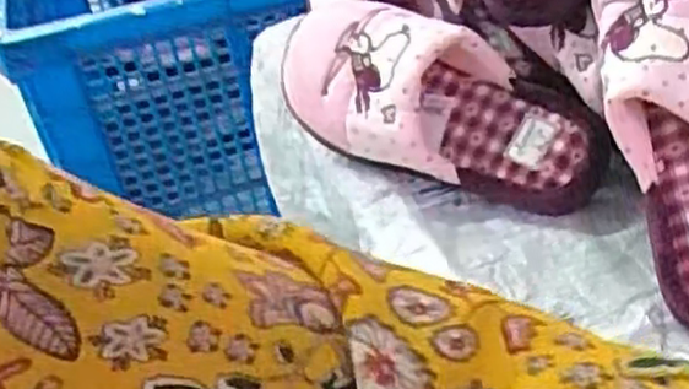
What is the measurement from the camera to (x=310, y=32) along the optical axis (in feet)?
2.092

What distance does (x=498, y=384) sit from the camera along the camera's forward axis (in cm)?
25.4

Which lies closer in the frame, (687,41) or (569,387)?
(569,387)

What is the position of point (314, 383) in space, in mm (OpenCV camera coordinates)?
(-7, 47, 243)

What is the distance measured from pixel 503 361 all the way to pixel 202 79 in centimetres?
71.9

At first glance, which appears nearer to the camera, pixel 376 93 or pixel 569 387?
pixel 569 387

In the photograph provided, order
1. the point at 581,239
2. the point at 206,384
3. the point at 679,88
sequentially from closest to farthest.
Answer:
1. the point at 206,384
2. the point at 679,88
3. the point at 581,239

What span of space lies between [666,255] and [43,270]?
0.368m

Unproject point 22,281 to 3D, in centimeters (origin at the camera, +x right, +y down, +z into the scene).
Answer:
(-6.6, 1.8, 21.1)

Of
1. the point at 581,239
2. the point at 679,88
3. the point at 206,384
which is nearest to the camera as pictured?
the point at 206,384

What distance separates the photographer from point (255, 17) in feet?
2.962

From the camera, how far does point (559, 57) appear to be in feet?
1.921

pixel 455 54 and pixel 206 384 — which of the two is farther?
pixel 455 54

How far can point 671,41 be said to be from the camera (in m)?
0.488

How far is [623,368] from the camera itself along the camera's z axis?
10.02 inches

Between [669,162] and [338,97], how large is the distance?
0.739 ft

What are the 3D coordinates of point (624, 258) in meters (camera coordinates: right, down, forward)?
(0.169, 0.039, 0.547)

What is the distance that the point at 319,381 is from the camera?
0.244 meters

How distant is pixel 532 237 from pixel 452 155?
73 mm

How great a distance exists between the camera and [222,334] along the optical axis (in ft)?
0.752

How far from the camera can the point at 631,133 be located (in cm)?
49.0

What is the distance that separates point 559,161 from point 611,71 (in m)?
0.095

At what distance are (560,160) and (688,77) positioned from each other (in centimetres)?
11.7
